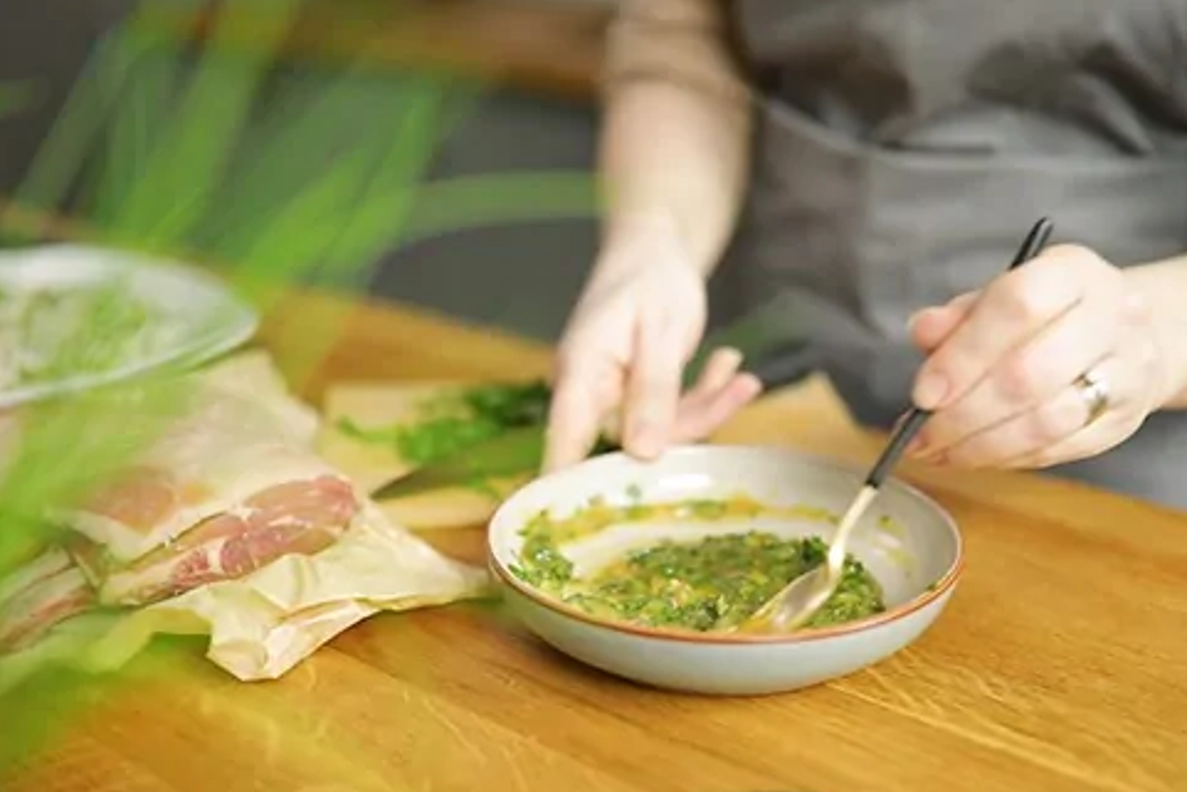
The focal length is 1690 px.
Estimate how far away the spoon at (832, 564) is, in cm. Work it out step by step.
Edge pixels: (1052, 229), (758, 633)
Actual size parallel to the image plane ≈ 27.5 cm
Size in the image = √((1052 − 758)² + (633 − 229)²) = 500 px
Depth = focal length × actual size / size in the image = 1690 × 27.5 / 500 = 93.0 cm
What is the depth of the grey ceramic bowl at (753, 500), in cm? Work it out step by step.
Edge pixels: (488, 563), (961, 563)
Actual size parallel to the image plane ≈ 26.9 cm
Size in the image = 961 − 488 = 473 px
Depth = focal length × actual size / size in the image = 1690 × 26.9 / 473 = 96.1 cm
